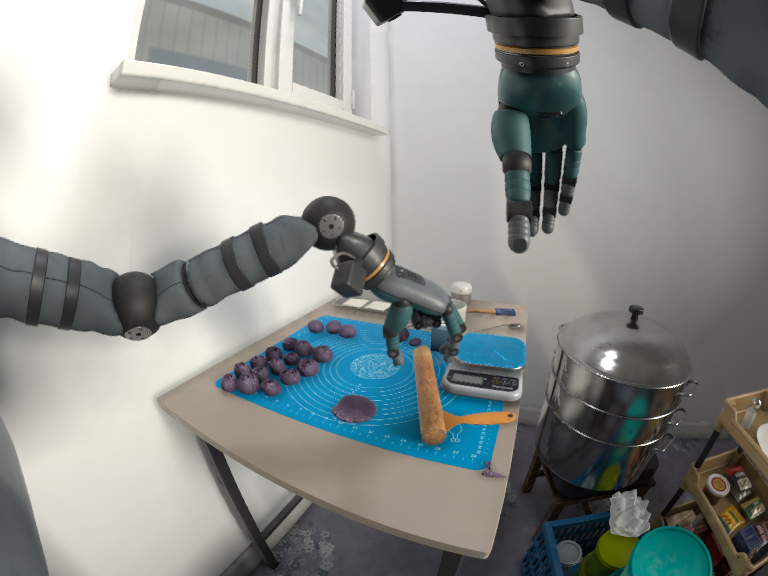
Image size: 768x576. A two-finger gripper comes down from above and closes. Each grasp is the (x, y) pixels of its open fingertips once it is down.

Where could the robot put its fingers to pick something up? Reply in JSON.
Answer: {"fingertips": [[409, 392], [441, 392]]}

